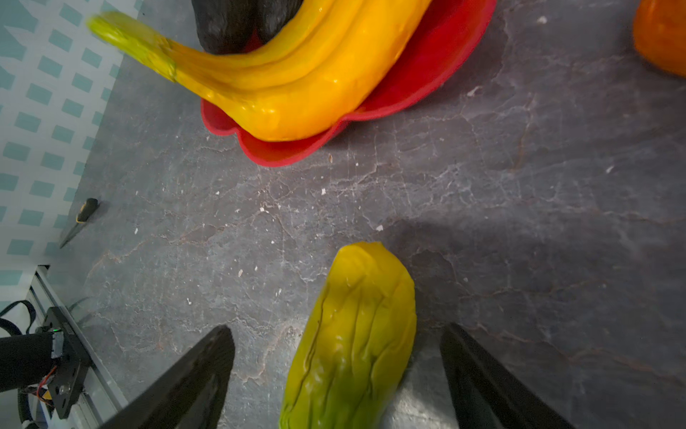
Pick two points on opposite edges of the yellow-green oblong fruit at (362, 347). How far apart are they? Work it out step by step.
Actual span ≈ 4.8 cm
Edges: (305, 326), (406, 364)
Apparent span = √((406 − 305)² + (364 − 326)²) = 108 px
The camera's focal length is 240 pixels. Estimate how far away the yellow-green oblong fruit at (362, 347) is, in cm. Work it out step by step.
Distance = focal length × actual span ÷ apparent span = 240 × 4.8 ÷ 108 = 10.7 cm
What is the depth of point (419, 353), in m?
0.128
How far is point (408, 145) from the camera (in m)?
0.155
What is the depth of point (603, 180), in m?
0.107
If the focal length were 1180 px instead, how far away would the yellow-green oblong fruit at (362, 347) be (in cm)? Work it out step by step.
Distance = focal length × actual span ÷ apparent span = 1180 × 4.8 ÷ 108 = 52.4 cm
